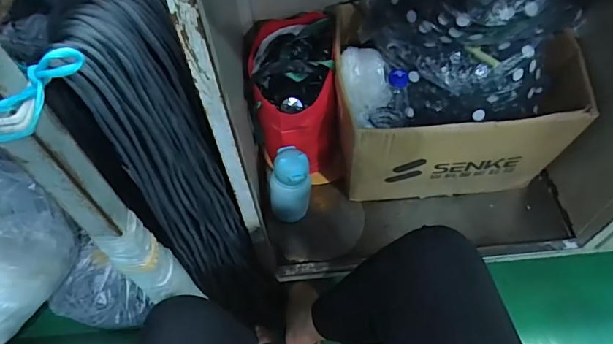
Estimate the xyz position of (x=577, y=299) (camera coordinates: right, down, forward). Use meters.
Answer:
(0.541, 0.254, 0.881)

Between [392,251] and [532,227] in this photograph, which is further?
[532,227]

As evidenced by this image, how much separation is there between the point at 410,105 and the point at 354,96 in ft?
0.332

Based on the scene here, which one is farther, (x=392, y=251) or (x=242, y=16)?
(x=242, y=16)

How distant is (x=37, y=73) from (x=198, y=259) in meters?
0.343

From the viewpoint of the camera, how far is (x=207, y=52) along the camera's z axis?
1.286 feet

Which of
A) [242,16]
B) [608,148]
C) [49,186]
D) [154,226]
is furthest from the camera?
[242,16]

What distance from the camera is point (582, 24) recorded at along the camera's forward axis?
2.573 ft

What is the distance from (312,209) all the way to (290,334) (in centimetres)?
26.7

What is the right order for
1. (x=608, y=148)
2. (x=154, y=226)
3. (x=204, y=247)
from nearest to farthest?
(x=154, y=226)
(x=204, y=247)
(x=608, y=148)

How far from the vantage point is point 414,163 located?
82.1 cm

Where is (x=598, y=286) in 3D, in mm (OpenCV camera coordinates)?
(587, 232, 891)

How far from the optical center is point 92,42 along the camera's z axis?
327mm

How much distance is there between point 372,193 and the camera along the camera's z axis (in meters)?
0.926

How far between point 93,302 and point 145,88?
2.200 ft

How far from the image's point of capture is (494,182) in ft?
3.013

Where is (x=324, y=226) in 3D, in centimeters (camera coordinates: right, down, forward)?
(3.7, 11.9, 94.1)

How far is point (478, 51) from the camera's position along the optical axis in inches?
28.08

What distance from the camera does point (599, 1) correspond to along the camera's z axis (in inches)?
28.44

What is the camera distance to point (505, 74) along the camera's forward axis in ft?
2.300

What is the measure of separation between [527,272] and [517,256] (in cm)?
3.6

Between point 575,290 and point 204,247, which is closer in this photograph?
point 204,247

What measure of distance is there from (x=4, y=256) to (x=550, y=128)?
0.967 m
